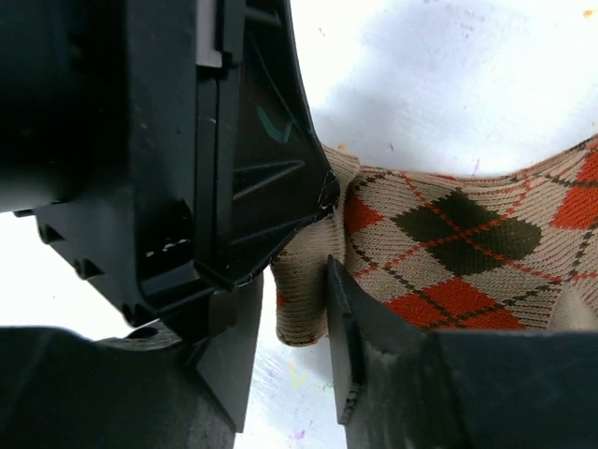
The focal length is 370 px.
- Estimate the real-world distance between point (523, 218) and point (580, 309). Measure in inches. Tell me briefly.
- roughly 1.5 inches
- How far into the scene is point (523, 218), counting from the camera in inches? Tell me briefly.
- 5.4 inches.
- quick check: point (304, 325) or point (289, 148) closer to cam? Tell me briefly.
- Looks like point (289, 148).
- Point (273, 36) nearer to the lens than point (580, 309)? Answer yes or no.
- Yes
